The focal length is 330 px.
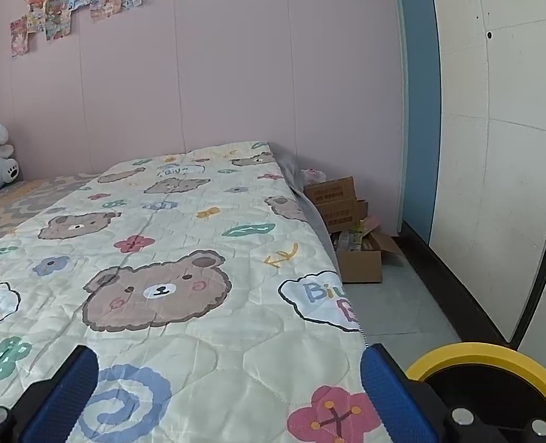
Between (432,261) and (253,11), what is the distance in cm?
151.9

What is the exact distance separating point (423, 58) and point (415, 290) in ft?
3.670

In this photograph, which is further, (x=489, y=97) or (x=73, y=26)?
(x=73, y=26)

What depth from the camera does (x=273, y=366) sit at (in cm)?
29.8

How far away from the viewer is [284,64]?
156.1cm

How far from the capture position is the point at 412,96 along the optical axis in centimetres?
152.4

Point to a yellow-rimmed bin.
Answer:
[516,414]

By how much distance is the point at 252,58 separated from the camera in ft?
5.082

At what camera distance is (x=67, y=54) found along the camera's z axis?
1.477 metres

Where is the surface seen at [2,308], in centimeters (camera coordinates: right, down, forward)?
(-43.0, 13.0, 37.4)

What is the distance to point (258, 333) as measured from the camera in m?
0.348

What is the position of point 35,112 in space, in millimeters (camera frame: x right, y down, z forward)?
(-1473, -749, 1587)

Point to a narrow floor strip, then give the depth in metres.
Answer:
(404, 302), 1.365 metres

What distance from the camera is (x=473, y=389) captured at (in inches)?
13.19

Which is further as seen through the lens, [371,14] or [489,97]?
[371,14]

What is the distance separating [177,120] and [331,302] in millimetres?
1528

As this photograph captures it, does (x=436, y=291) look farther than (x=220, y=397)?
Yes

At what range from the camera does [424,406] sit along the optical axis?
0.232 ft

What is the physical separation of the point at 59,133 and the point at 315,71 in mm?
1548

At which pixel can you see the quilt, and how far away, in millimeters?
(176, 313), 384 millimeters
